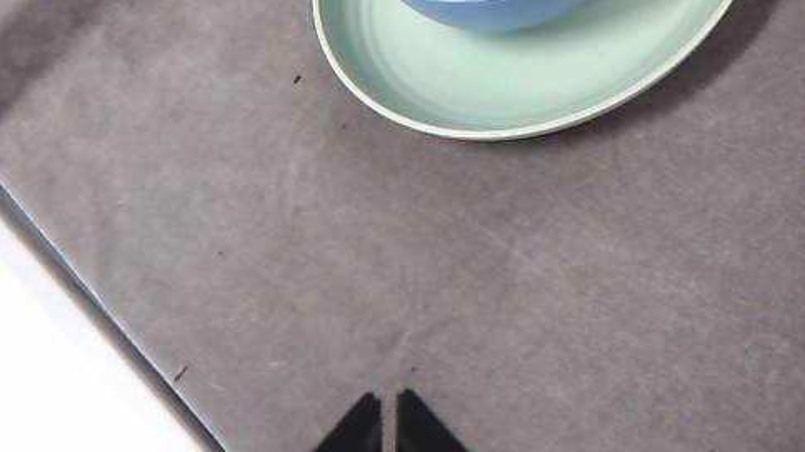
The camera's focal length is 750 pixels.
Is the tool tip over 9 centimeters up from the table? Yep.
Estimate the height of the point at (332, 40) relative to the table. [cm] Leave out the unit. 2.3
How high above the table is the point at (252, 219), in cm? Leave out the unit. 0.0
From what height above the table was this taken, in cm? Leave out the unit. 29.2
